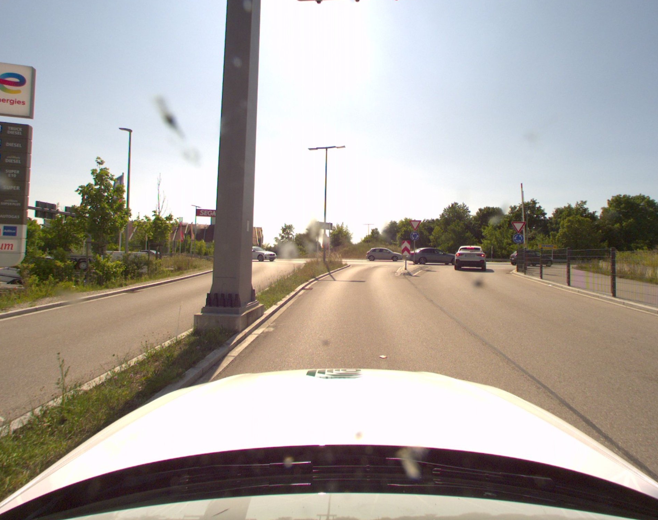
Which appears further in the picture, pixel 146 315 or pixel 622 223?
pixel 622 223

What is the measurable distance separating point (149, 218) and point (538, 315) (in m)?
19.1

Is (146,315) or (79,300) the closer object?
(146,315)

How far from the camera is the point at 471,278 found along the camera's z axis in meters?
14.9

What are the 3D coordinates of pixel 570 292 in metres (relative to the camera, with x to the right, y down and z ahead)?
(7.54, 0.97, 10.53)

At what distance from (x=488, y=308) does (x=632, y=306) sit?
3.53 m

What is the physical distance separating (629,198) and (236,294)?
81968 millimetres

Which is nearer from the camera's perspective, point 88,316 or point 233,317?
point 233,317

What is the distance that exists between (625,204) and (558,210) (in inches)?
426

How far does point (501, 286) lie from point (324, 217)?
41.6ft

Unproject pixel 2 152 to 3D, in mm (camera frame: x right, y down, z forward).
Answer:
(-8598, -2810, 8648)

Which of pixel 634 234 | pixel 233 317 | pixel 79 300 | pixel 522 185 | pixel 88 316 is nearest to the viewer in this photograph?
pixel 233 317

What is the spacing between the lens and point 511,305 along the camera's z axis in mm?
8275

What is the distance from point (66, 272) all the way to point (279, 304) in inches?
358

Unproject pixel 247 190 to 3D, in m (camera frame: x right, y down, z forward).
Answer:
(-1.57, -1.31, 6.33)

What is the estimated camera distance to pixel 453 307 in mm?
8086

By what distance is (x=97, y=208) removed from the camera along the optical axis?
14185 millimetres

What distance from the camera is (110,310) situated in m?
7.55

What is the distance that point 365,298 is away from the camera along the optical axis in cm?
943

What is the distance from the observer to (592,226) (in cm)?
5779

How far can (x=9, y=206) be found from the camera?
28.5 feet

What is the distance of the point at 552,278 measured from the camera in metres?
15.6

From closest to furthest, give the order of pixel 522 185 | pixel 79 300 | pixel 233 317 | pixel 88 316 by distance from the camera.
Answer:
1. pixel 233 317
2. pixel 88 316
3. pixel 79 300
4. pixel 522 185
